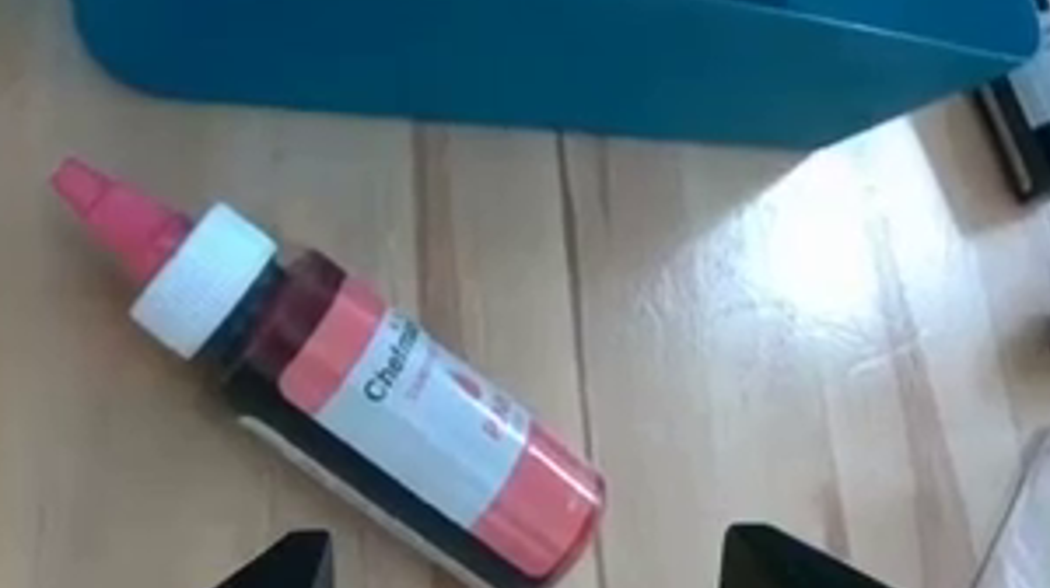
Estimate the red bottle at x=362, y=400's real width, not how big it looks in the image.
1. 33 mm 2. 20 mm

1

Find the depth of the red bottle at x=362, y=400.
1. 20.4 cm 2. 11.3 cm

1

